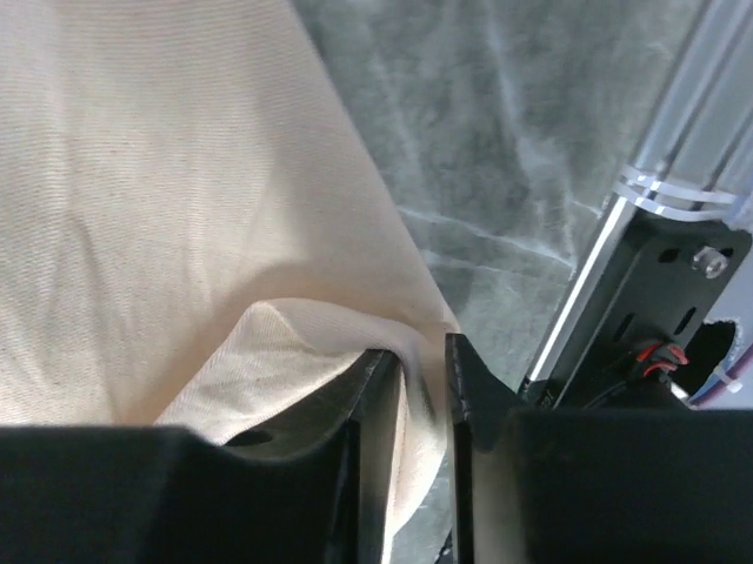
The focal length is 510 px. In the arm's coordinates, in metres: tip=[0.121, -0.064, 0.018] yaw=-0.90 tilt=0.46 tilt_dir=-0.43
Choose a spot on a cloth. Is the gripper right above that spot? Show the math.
Cloth: at (179, 264)
Going straight down, the gripper lands at: (423, 343)
Error right in the image ≈ -0.055 m
Error up in the image ≈ 0.036 m
Image right, in the arm's axes = (cos(yaw), sin(yaw)) = (cos(-0.90), sin(-0.90)) = (0.622, -0.783)
Image up, in the arm's axes = (-sin(yaw), cos(yaw)) = (0.783, 0.622)
Move = error right · image right + error up · image up = -0.055 · (0.622, -0.783) + 0.036 · (0.783, 0.622) = (-0.006, 0.065) m
New position = tip + move = (0.121, -0.064) + (-0.006, 0.065) = (0.115, 0.001) m
Distance to move = √((-0.006)² + 0.065²) = 0.065 m
Lined up (within 0.02 m)? 0.065 ≥ 0.02, so no
